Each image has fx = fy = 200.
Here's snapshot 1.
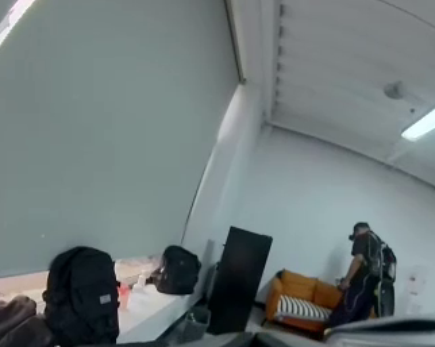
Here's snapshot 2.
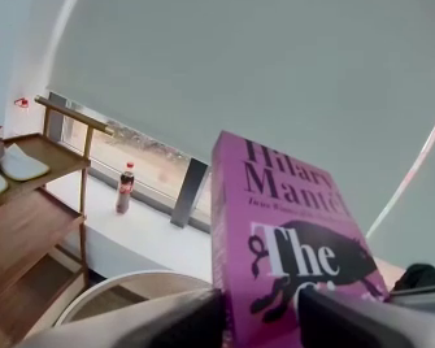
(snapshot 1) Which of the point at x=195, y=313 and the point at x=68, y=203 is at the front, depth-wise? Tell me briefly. That's the point at x=68, y=203.
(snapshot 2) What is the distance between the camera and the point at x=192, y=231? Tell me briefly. Around 0.95 m.
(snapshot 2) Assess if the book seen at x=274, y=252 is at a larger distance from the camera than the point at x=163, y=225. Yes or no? no
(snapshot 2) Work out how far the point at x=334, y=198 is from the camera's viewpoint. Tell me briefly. I'd estimate 0.14 m.
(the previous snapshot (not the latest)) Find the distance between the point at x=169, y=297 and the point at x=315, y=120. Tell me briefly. Best guess: 2.98 m.
